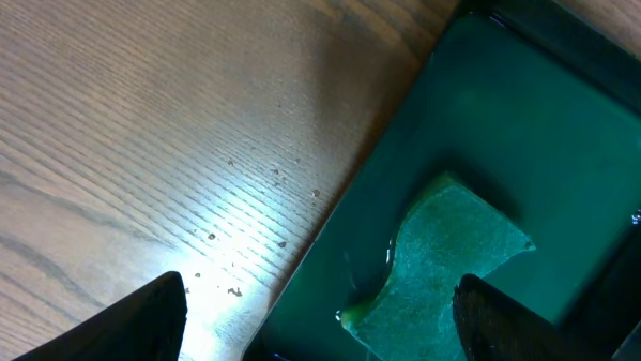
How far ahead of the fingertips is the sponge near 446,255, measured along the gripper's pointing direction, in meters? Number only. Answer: 0.090
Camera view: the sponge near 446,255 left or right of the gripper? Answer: right
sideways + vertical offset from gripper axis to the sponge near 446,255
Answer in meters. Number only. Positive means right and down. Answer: (0.075, 0.063)
